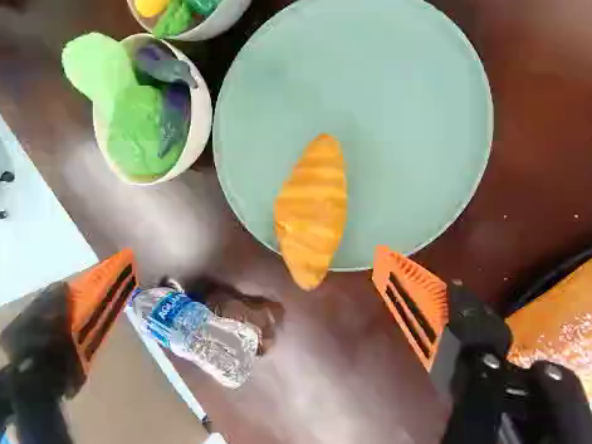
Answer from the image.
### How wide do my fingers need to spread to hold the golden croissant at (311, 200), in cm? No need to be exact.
Roughly 6 cm

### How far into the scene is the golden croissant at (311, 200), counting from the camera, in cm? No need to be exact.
Roughly 26 cm

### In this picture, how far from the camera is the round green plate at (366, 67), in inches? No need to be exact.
Roughly 10 in

